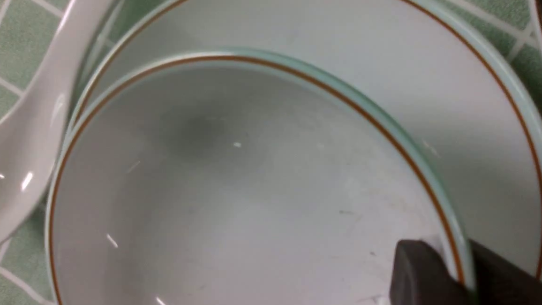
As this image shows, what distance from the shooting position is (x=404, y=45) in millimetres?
141

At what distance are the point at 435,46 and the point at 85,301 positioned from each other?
15.7 cm

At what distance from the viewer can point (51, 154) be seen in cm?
17.7

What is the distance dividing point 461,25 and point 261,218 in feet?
0.311

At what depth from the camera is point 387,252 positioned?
133 millimetres

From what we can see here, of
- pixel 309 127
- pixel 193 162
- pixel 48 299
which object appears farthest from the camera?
pixel 48 299

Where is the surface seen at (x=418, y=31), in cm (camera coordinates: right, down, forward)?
(4.7, -3.9, 13.7)

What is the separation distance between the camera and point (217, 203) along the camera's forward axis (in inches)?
6.35

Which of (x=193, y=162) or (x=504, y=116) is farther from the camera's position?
(x=193, y=162)

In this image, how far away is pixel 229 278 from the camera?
6.42 inches

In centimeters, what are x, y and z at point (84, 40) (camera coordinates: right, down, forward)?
(-7.1, -4.3, 16.6)

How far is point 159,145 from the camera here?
155 mm

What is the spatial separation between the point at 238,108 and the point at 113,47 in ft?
0.216

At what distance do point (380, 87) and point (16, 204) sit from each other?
0.499ft

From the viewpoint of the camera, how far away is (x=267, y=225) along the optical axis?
0.516ft

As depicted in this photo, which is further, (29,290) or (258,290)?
(29,290)

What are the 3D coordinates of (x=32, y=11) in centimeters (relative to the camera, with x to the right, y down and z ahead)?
(-10.0, -5.9, 18.3)

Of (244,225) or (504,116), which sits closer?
(504,116)

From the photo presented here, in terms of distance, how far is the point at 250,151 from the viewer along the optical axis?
150 mm

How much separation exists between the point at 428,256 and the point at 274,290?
73 millimetres

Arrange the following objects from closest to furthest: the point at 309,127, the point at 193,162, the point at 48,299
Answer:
the point at 309,127 < the point at 193,162 < the point at 48,299

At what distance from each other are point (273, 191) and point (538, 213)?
8.7cm

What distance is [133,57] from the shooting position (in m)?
0.165
